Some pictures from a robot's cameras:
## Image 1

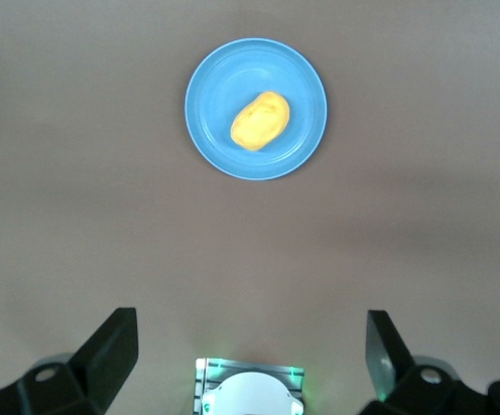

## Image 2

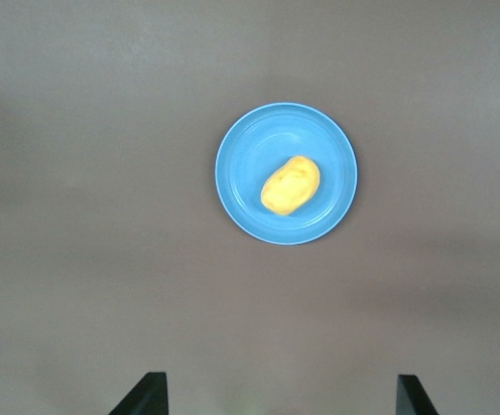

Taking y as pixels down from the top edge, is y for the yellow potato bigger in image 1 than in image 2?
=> No.
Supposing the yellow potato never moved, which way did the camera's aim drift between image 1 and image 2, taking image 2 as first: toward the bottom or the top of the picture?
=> The bottom.
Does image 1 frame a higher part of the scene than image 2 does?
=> No.
